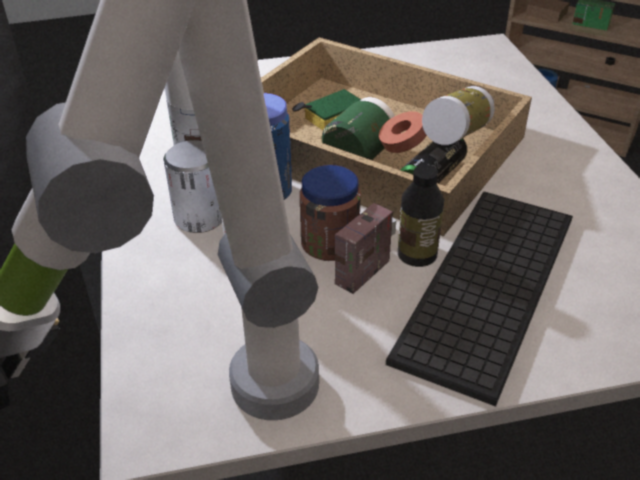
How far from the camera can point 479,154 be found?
41.32 inches

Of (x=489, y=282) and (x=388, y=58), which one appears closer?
(x=489, y=282)

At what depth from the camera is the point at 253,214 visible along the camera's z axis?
0.635 meters

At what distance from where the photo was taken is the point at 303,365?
0.811 meters

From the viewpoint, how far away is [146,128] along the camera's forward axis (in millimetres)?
510

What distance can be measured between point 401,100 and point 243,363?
25.91 inches

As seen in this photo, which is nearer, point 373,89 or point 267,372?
point 267,372

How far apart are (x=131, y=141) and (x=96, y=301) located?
1821mm

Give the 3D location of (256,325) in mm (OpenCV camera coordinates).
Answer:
(-60, 80, 701)

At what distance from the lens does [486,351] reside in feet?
2.780

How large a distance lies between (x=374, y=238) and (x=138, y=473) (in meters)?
0.387

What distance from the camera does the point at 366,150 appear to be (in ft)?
3.599

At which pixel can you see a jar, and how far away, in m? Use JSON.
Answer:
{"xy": [327, 208], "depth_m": 0.932}

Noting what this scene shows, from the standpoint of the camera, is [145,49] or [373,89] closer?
[145,49]

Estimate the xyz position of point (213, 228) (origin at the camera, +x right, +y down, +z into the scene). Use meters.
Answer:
(-0.149, -0.016, 1.040)

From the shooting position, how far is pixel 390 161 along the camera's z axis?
116.5 cm

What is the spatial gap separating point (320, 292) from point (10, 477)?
44.6 centimetres

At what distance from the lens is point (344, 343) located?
2.891 ft
